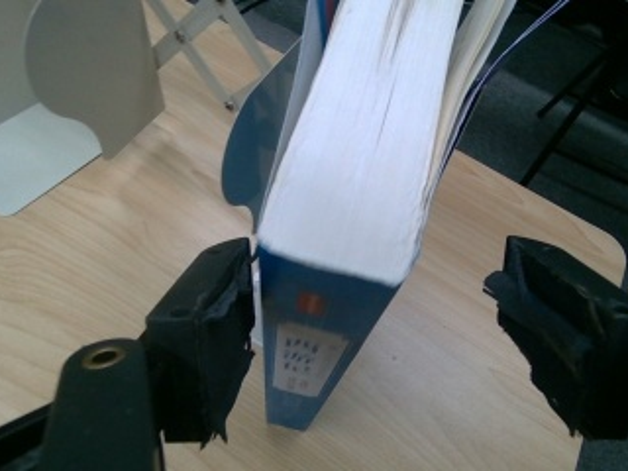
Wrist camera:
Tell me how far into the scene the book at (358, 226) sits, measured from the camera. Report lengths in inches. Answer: 3.3 inches.
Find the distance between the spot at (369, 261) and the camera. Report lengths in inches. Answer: 3.2 inches.
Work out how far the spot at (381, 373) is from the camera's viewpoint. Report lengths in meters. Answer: 0.308 meters.
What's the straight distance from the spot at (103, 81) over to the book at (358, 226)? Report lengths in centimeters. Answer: 29.0 centimeters.
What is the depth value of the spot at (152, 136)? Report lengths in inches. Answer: 15.6 inches.
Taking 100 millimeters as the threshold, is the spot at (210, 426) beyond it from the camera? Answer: No.
